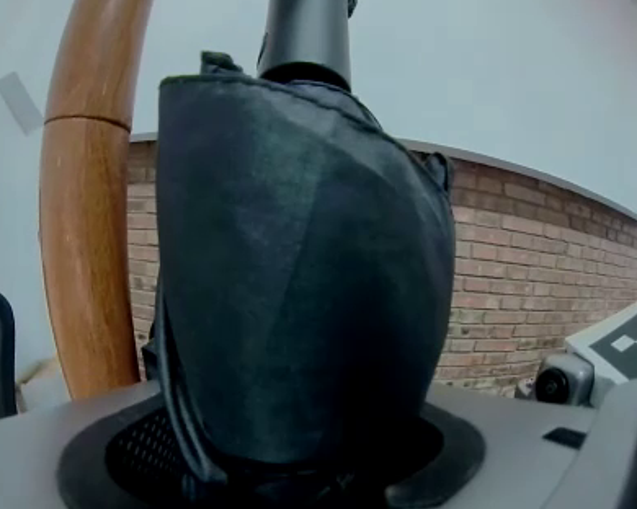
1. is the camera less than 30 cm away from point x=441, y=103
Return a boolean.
false
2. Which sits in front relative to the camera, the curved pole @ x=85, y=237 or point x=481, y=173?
curved pole @ x=85, y=237
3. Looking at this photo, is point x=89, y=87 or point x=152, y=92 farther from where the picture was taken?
point x=152, y=92
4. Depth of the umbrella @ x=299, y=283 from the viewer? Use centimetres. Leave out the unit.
5.5
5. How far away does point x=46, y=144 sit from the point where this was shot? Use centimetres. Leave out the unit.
4.5
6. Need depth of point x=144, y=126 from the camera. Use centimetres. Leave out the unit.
53.2
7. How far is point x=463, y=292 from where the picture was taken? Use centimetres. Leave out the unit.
82.2
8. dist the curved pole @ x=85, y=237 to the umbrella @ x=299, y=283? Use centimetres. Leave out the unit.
7.0
